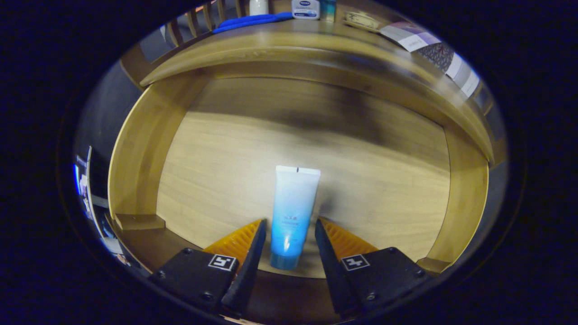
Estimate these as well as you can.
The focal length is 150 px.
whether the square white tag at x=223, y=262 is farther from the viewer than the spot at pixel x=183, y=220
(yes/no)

No.

